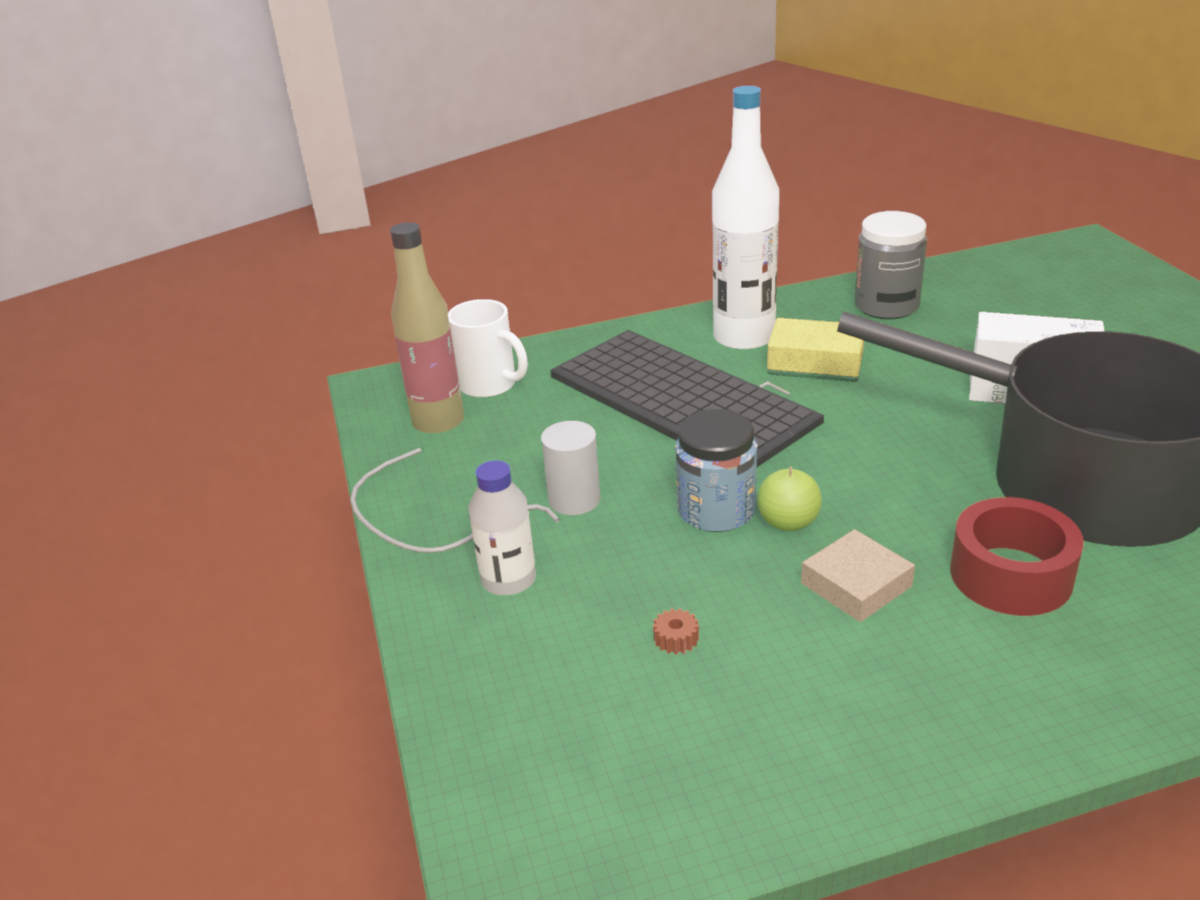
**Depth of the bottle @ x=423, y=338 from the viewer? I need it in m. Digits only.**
1.17

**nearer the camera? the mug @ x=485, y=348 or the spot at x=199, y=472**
mug @ x=485, y=348

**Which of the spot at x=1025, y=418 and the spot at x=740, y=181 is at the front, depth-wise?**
spot at x=1025, y=418

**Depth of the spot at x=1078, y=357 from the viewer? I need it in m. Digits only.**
1.11

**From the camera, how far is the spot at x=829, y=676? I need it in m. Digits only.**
0.90

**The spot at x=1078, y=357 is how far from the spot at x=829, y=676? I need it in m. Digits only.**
0.46

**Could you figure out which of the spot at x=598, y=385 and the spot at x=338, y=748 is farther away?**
spot at x=338, y=748

